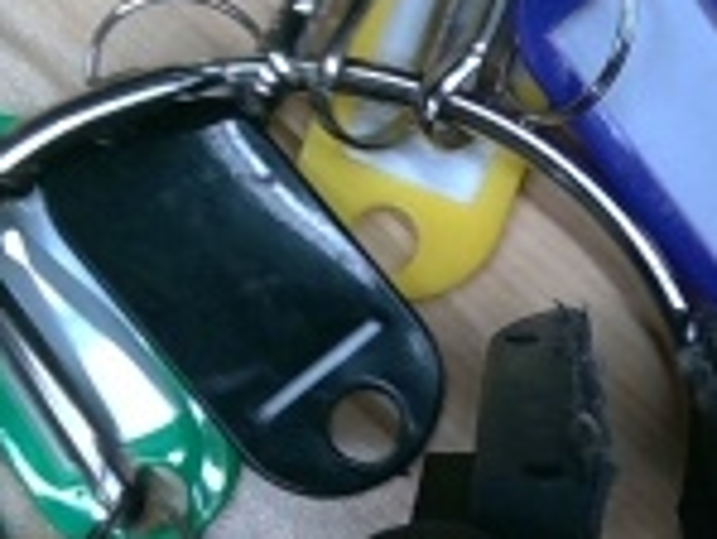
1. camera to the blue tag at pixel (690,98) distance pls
10.1 cm.
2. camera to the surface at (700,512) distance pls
8.4 cm.
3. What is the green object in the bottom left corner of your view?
A plastic key tag
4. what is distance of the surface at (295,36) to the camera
10.4 cm.
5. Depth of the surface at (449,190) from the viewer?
10.9 cm.
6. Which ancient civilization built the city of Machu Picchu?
Machu Picchu was built by the Inca in the 15th century.
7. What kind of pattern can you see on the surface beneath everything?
It has a light brown wood-grain pattern.
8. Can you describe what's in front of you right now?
I see a large metal ring with smaller rings and plastic key tags in black, yellow, green and blue around it. They lie on a light wooden surface. There's also a dark, rough-edged block-like piece near the bottom right.
